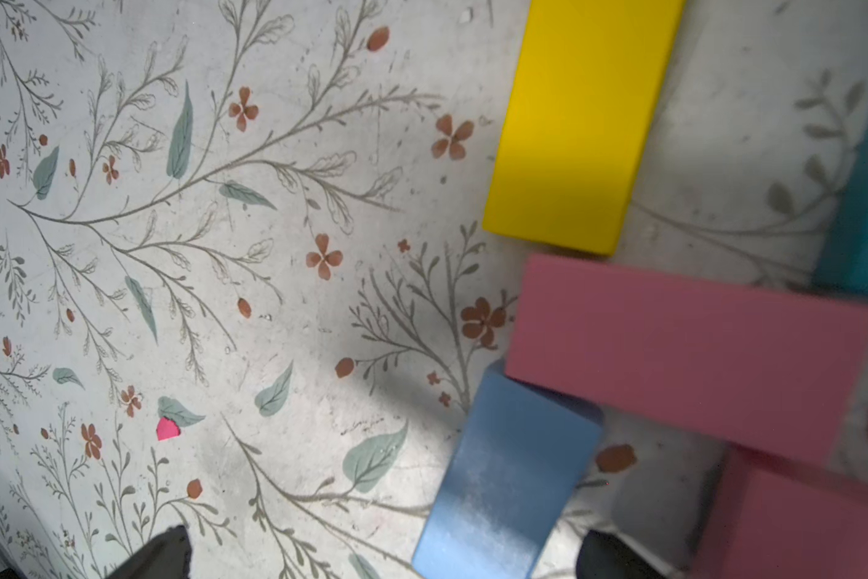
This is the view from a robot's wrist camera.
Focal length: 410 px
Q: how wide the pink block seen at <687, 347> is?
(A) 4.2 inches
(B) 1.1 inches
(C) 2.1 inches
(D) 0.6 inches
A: (B)
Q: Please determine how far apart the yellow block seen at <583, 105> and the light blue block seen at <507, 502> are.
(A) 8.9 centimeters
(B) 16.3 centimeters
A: (A)
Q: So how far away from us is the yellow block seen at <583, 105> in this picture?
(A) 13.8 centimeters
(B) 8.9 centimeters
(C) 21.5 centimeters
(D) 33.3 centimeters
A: (B)
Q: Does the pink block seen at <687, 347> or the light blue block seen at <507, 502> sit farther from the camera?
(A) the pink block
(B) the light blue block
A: (B)
